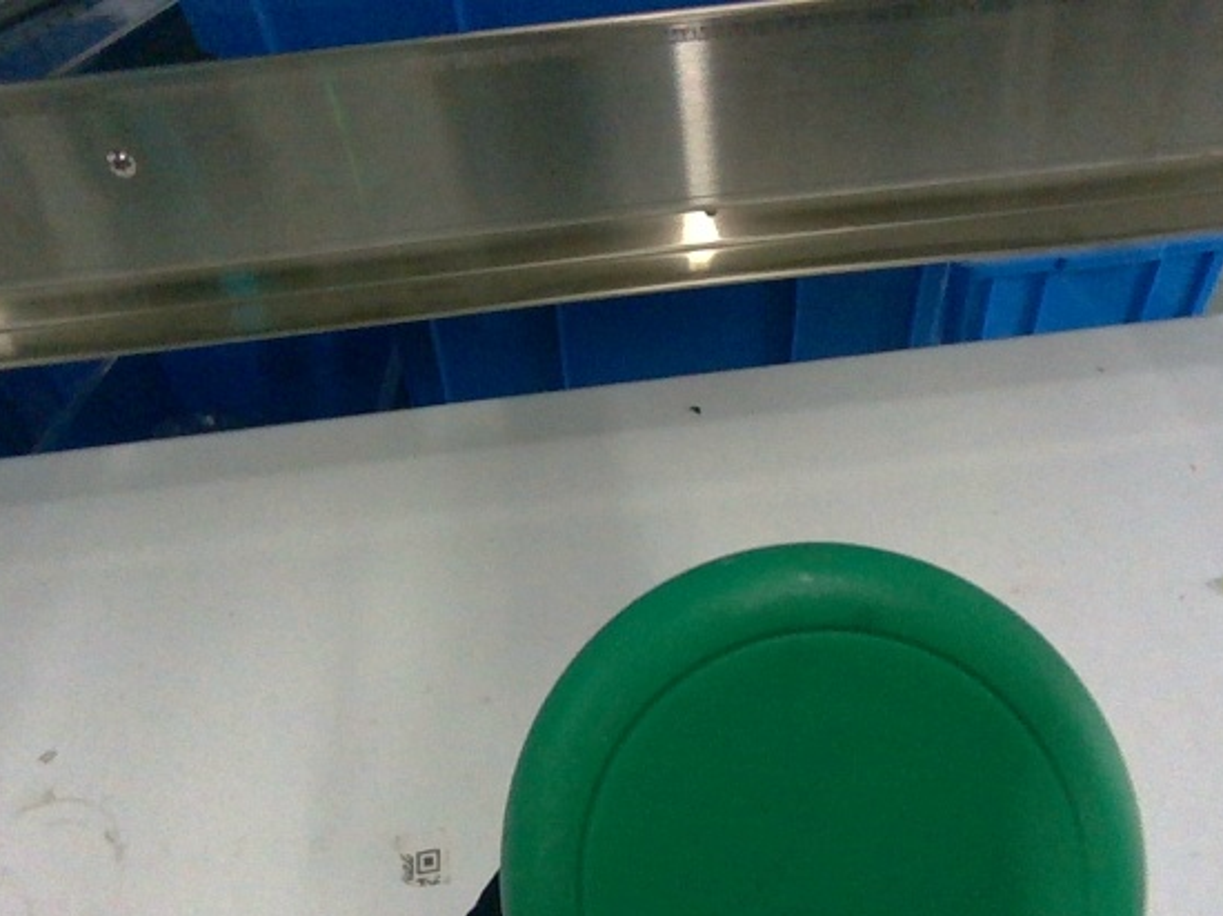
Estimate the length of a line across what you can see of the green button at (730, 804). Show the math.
Actual span ≈ 4.7 cm
Edge pixels: (508, 804), (1137, 804)
Span in pixels = 1137 - 508 = 629 px
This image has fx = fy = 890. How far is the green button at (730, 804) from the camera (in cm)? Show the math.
Depth = focal length * actual span / span in pixels = 890 * 4.7 / 629 = 6.7 cm
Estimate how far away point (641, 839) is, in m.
0.064
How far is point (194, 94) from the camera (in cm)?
28.5
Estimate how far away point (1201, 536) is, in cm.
36.9
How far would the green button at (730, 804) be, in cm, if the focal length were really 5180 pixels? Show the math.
Depth = focal length * actual span / span in pixels = 5180 * 4.7 / 629 = 38.7 cm
